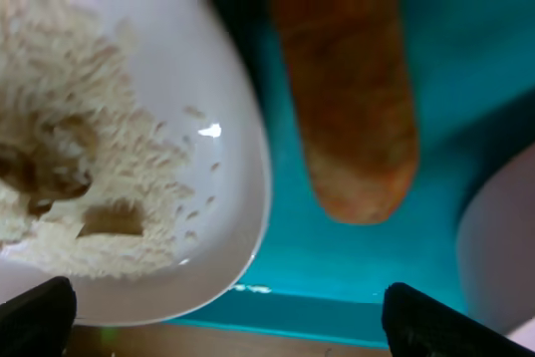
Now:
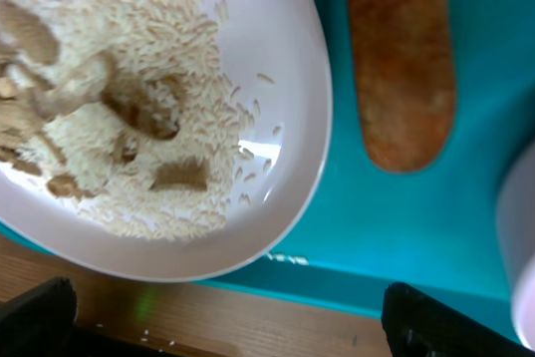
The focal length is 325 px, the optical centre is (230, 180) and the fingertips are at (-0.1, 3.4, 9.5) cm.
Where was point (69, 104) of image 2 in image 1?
out of view
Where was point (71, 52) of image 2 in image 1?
out of view
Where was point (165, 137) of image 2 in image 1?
[76, 191]
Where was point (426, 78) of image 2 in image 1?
[379, 128]
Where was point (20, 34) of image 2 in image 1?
out of view
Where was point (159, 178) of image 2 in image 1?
[87, 224]
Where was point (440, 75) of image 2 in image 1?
[396, 123]
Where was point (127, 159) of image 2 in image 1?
[39, 210]
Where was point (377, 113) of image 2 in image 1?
[324, 167]
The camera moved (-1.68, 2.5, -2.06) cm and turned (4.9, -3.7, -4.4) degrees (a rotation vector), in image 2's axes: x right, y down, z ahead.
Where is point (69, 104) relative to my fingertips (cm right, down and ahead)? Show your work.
In image 1: out of view, so can't triangulate
Depth ≈ 12.2 cm
Right of the camera = (x - centre x) · depth / focal length = (69 - 230) · 12.2 / 325 = -6.0 cm
Down from the camera = (y - centre y) · depth / focal length = (104 - 180) · 12.2 / 325 = -2.9 cm
Offset = (right, down, depth) - fingertips = (-6.0, -2.9, 12.2) - (-0.1, 3.4, 9.5) = (-5.9, -6.3, 2.7) cm
Is that point where the fingertips would close? no
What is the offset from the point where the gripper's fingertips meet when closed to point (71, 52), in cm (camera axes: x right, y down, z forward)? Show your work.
In image 1: out of view, so can't triangulate
Depth ≈ 11.5 cm
Right of the camera = (x - centre x) · depth / focal length = (71 - 230) · 11.5 / 325 = -5.6 cm
Down from the camera = (y - centre y) · depth / focal length = (52 - 180) · 11.5 / 325 = -4.5 cm
Offset = (right, down, depth) - fingertips = (-5.6, -4.5, 11.5) - (-0.1, 3.4, 9.5) = (-5.5, -7.9, 2.0) cm
Is that point where the fingertips would close? no
